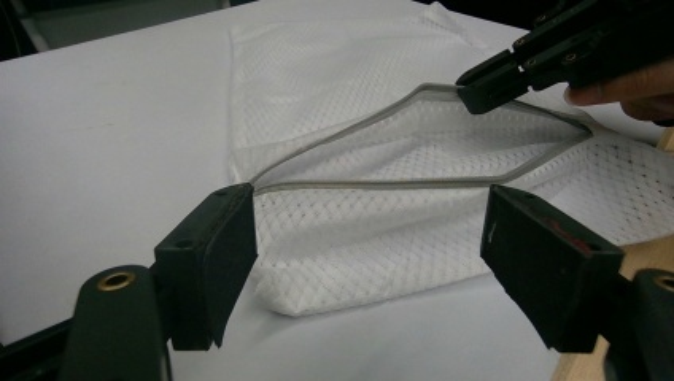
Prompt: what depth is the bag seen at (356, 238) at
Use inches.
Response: 7.2 in

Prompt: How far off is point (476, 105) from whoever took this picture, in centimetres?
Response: 23.0 cm

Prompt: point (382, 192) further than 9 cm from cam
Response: Yes

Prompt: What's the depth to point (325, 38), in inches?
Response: 15.3 in

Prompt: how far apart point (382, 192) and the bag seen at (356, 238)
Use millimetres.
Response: 30 mm

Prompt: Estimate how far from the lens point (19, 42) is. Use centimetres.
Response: 128.1 cm

